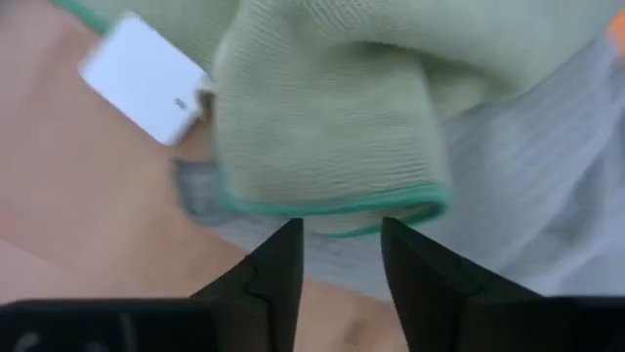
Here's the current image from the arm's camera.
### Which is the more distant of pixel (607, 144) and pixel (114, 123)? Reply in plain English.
Depth comparison of pixel (607, 144) and pixel (114, 123): the farther is pixel (607, 144).

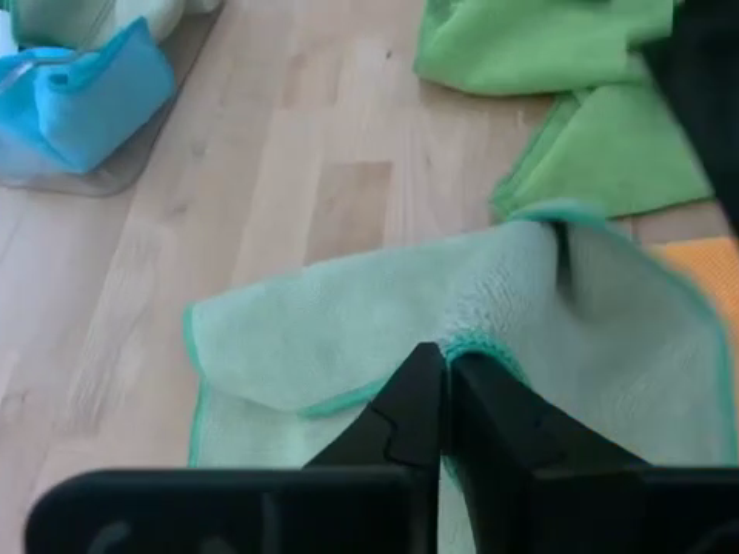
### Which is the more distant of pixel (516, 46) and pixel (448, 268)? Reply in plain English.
Depth comparison of pixel (516, 46) and pixel (448, 268): the farther is pixel (516, 46).

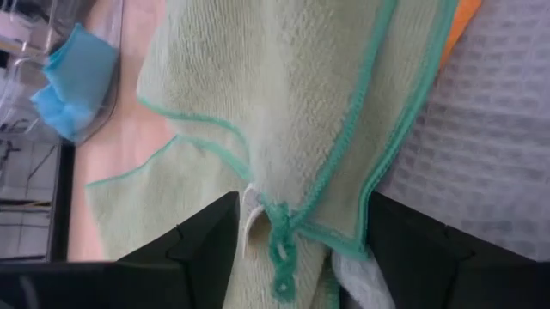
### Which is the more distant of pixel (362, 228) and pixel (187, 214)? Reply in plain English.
Depth comparison of pixel (362, 228) and pixel (187, 214): the farther is pixel (187, 214).

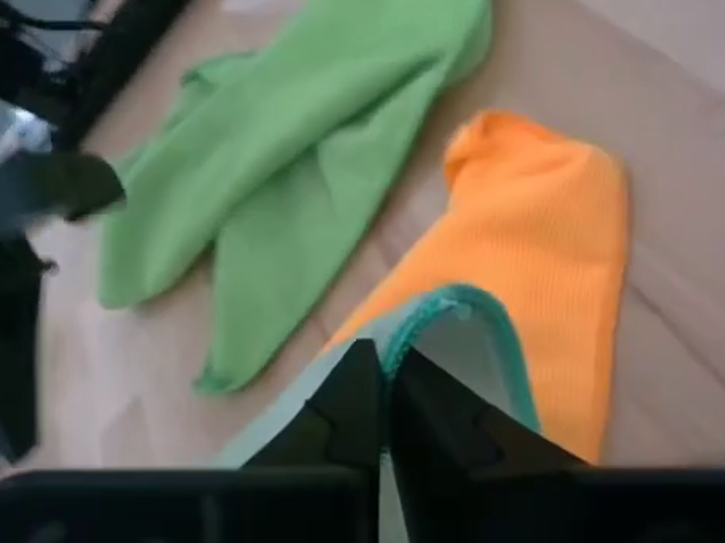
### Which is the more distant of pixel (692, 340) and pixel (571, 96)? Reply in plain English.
Depth comparison of pixel (692, 340) and pixel (571, 96): the farther is pixel (571, 96).

